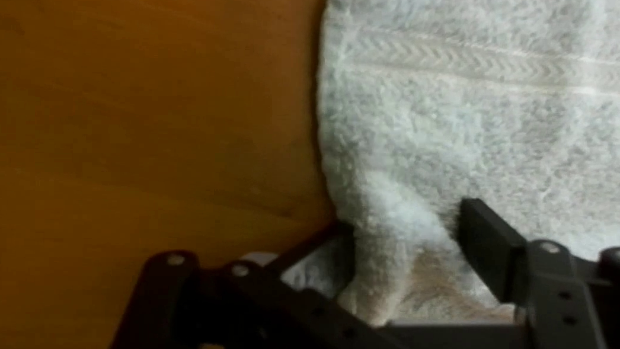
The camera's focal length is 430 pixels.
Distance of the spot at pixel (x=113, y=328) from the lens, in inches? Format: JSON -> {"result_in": 5.0}
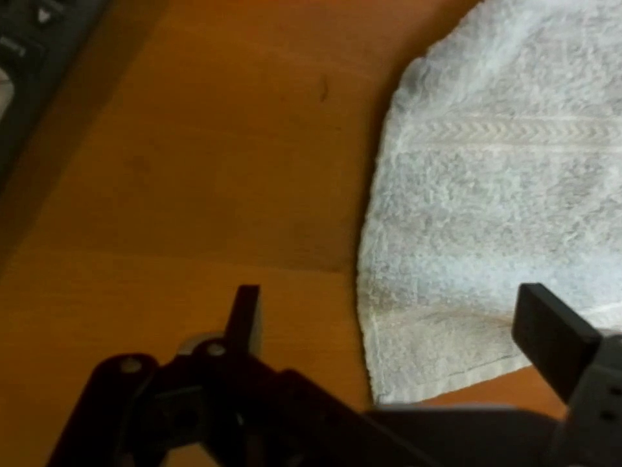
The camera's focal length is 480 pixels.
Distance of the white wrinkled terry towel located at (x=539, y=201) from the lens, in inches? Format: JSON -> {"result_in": 8.1}
